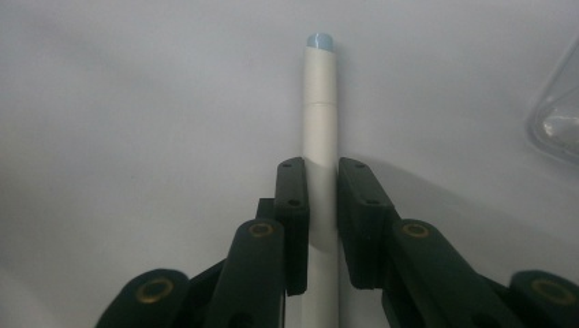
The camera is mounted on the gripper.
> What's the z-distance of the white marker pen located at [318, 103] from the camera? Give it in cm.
9.1
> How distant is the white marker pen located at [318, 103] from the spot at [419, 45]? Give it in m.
0.054
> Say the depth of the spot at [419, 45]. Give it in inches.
4.5
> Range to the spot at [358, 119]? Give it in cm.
11.6
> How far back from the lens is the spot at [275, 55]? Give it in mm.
133
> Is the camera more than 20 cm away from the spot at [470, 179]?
No
